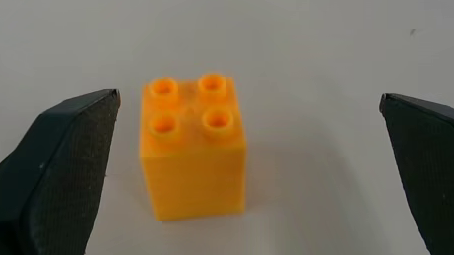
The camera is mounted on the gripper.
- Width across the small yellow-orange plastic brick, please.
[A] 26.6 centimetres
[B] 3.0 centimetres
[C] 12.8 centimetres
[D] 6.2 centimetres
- B
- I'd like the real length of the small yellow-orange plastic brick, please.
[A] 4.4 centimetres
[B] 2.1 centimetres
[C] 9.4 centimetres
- A
